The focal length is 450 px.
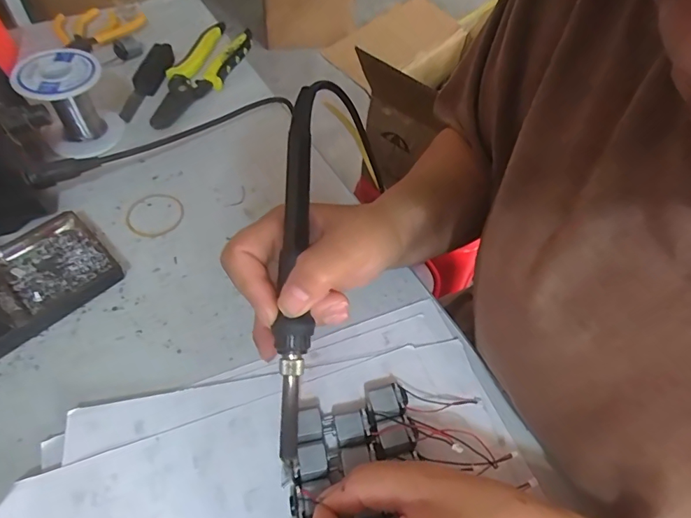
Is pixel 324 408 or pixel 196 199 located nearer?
pixel 324 408

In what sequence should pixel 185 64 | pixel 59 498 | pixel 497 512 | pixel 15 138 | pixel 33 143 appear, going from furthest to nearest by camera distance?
pixel 185 64, pixel 33 143, pixel 15 138, pixel 59 498, pixel 497 512

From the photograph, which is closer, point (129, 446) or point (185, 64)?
point (129, 446)

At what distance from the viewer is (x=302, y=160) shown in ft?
0.815

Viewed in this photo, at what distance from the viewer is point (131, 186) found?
1.223 ft

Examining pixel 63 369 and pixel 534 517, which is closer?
pixel 534 517

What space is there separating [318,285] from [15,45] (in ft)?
1.594

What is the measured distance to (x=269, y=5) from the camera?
1599mm

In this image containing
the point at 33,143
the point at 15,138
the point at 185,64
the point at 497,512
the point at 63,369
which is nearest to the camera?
the point at 497,512

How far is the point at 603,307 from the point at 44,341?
329 mm

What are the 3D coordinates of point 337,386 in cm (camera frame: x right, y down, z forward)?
(-0.5, 8.1, 28.8)

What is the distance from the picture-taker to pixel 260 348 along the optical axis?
274 mm

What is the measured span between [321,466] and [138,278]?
0.187 meters

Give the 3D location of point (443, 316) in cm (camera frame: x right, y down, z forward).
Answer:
(6.9, 4.0, 32.0)

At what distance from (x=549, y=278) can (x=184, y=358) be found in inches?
8.87

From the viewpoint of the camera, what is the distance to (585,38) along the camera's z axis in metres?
0.206

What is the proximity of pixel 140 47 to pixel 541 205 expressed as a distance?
1.456ft

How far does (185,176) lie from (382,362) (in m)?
0.226

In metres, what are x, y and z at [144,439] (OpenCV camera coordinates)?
(-0.116, 0.105, 0.261)

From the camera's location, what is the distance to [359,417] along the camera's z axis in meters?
0.264

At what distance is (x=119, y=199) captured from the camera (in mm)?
366

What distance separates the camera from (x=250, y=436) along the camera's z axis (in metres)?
0.268

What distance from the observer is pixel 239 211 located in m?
0.365
